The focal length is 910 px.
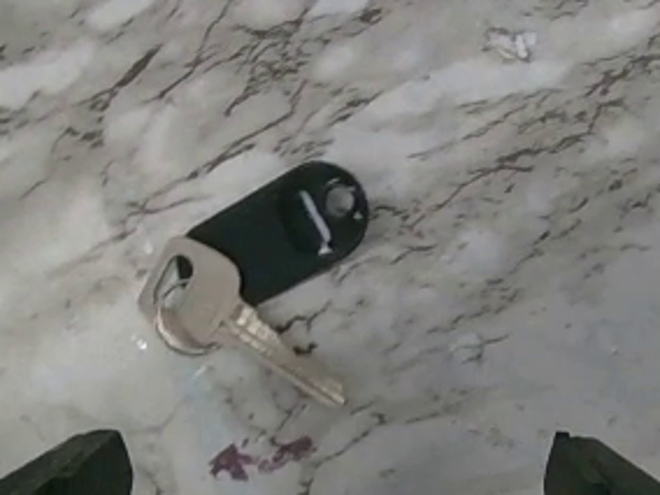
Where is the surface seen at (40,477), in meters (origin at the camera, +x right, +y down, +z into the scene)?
(-0.039, 0.031, 0.122)

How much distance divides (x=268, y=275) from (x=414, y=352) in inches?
1.49

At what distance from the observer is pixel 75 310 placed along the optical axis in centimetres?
21.6

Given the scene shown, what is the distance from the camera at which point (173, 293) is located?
0.697 ft

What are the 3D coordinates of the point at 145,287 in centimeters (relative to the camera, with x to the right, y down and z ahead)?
(-4.2, 0.9, 21.2)

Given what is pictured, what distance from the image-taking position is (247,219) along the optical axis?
204 mm

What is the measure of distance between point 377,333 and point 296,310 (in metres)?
0.020

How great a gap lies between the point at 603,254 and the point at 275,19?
9.1 centimetres

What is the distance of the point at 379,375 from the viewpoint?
0.688 ft

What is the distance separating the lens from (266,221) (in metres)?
0.203

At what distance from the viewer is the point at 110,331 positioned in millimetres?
215

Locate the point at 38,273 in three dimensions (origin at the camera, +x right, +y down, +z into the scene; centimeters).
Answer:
(-6.8, 0.6, 21.6)

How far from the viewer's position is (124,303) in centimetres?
21.5

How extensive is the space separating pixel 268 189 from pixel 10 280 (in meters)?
0.066

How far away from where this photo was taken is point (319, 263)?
0.202m

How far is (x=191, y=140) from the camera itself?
8.39 inches

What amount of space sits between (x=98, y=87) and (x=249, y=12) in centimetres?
3.8
